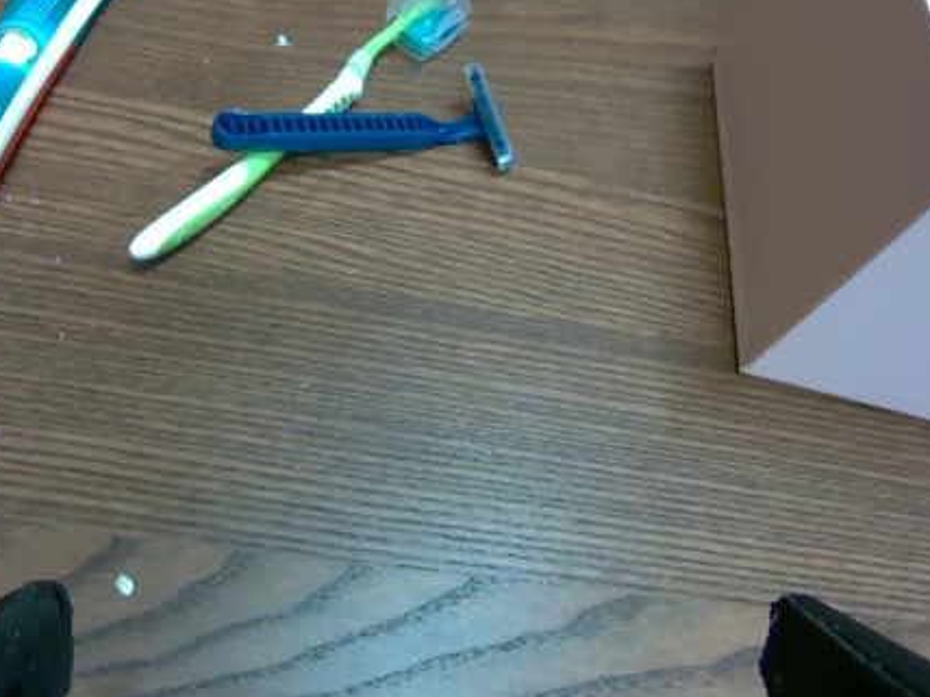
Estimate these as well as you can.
Measure the sideways offset of the box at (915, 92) from the jaws. (Unit: centimeters) Roughly is fine. Positive means right. -> 14
How much further along its pointing direction must the tool tip go to reach the level of the box (centimeters)? Roughly is fine. -> 14
What's the vertical misalignment between the gripper heading and the box, seen in the wrist cam (centimeters)? Roughly is fine. Use signs: + is down. -> -6
